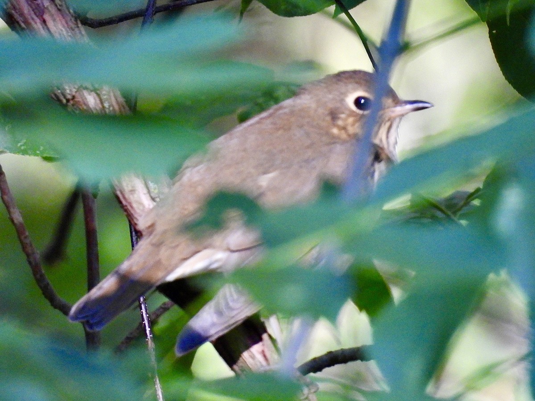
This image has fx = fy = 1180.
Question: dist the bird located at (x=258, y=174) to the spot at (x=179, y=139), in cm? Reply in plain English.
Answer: Best guess: 24.0cm.

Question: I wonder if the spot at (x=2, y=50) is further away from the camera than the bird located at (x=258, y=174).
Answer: No

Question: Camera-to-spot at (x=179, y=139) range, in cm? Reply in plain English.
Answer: Looks like 25.6cm.

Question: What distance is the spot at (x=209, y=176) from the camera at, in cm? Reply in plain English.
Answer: Maybe 49.7cm.

